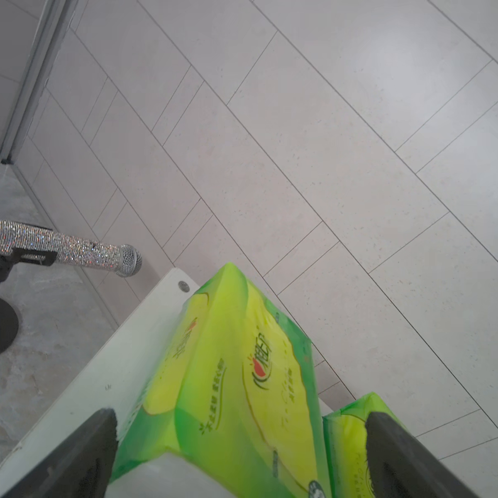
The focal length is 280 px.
sideways offset of the end pack at pixel (232,367) from fingertips: Left 0.5 centimetres
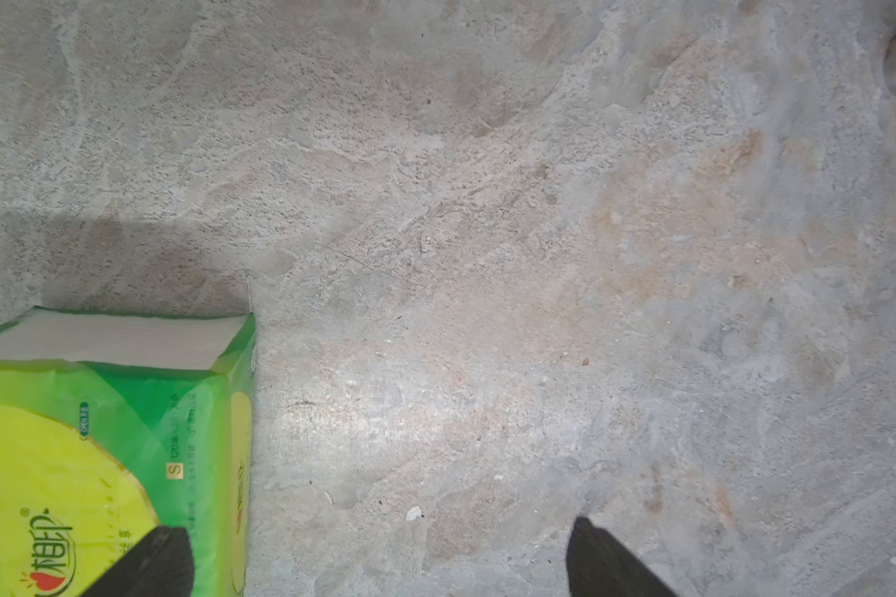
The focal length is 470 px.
sideways offset of the green pack at pixel (76,456) from fingertips: Left 10.1 centimetres
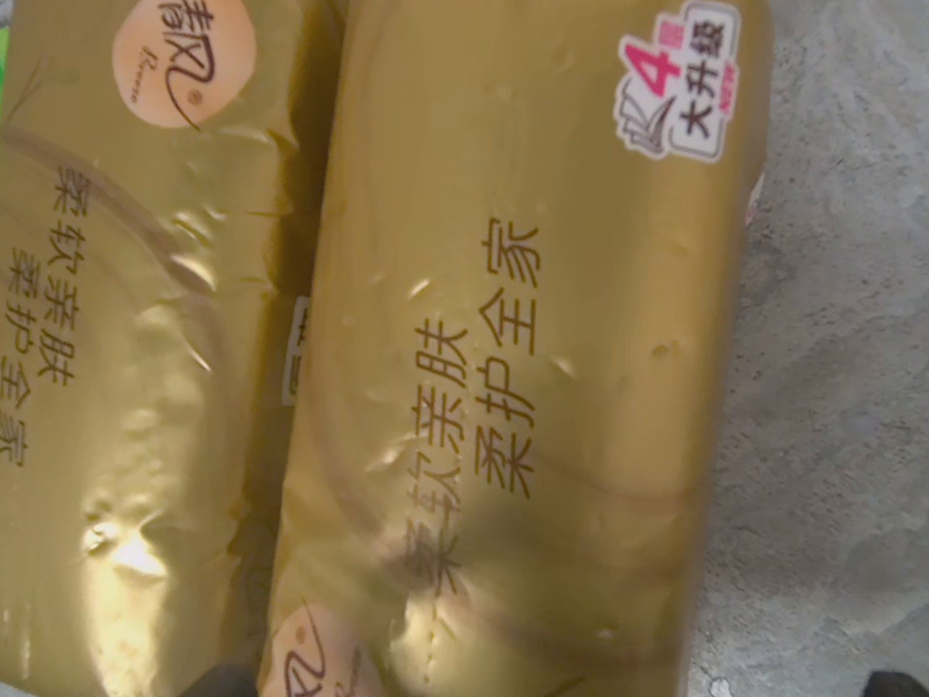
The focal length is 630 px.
sideways offset of the end gold pack at pixel (511,341) from fingertips: Left 0.8 centimetres
